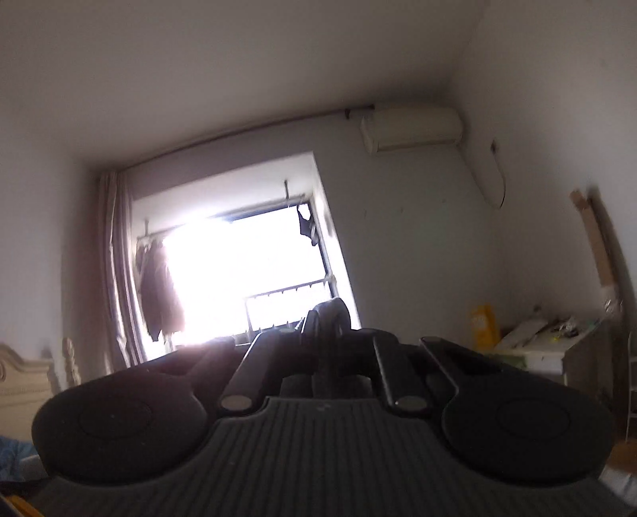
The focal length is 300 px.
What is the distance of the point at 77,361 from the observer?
126.6cm

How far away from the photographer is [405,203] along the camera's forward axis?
5.552 ft

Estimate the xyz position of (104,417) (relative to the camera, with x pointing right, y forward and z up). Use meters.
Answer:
(-0.047, 0.044, -0.034)

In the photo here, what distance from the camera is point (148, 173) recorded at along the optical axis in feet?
6.185

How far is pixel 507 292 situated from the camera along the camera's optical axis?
1.538 metres

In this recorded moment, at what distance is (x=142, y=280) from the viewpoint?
201.3 cm

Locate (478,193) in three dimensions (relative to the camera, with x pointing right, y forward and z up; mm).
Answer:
(981, 1671, 401)

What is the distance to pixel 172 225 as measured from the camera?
7.568 ft

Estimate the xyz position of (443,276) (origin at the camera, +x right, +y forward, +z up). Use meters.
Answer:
(0.684, 1.591, -0.110)

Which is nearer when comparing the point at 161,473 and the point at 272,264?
the point at 161,473

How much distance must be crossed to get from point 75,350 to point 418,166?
8.022 ft

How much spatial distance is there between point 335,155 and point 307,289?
114.4 centimetres

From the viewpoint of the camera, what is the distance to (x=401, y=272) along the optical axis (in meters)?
1.613

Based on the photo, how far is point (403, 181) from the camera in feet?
5.641

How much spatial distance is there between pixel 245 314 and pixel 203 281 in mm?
447

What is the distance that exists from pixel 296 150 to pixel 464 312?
4.653 feet

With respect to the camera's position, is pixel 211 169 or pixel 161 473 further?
pixel 211 169

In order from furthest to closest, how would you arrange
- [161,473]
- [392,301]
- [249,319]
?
[249,319] > [392,301] > [161,473]

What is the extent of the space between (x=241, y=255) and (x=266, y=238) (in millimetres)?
265

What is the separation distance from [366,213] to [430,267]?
1.587 feet

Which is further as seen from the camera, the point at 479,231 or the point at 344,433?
the point at 479,231

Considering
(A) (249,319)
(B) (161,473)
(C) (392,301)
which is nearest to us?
(B) (161,473)

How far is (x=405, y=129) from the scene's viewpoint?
161.0 cm
